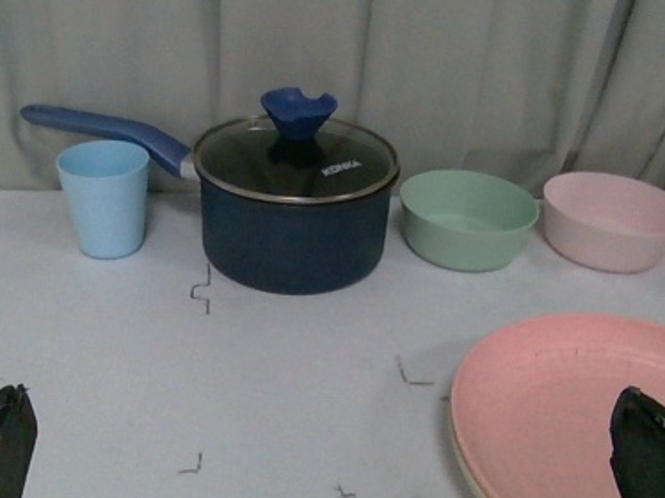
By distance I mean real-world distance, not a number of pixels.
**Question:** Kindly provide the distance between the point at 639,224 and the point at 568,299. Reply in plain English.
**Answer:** About 13.7 cm, straight-line.

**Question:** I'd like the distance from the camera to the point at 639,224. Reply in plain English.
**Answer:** That's 68.5 cm.

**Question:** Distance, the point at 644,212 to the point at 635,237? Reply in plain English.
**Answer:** I get 8.3 cm.

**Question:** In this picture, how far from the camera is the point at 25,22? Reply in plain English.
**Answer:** Looks like 57.7 cm.

